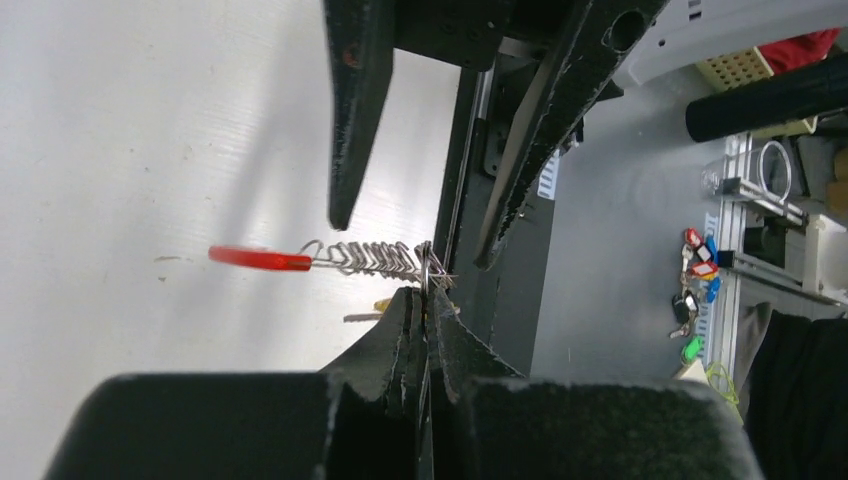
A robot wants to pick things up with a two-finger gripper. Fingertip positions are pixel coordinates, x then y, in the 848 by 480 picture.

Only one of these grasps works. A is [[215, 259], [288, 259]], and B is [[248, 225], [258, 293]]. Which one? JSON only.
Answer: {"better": "B", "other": "finger_hits_object"}

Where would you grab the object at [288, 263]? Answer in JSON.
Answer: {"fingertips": [[259, 281], [265, 240]]}

